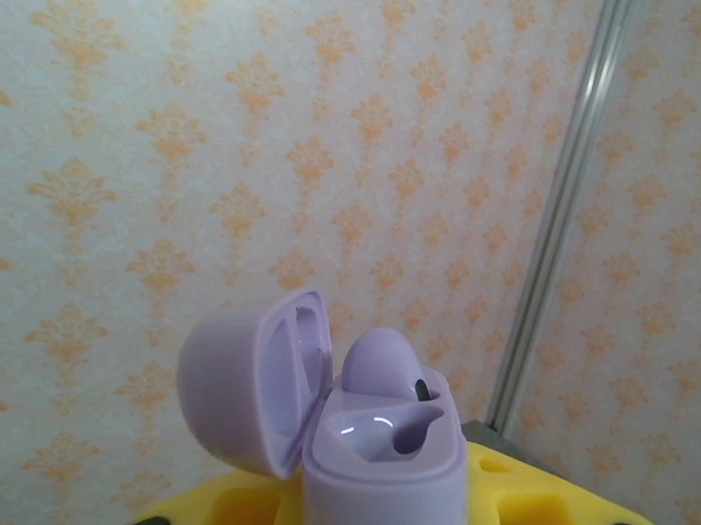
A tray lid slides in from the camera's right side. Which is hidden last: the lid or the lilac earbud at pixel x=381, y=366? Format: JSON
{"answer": "the lid"}
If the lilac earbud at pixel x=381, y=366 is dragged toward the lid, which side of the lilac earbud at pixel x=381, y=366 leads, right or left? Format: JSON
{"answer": "left"}
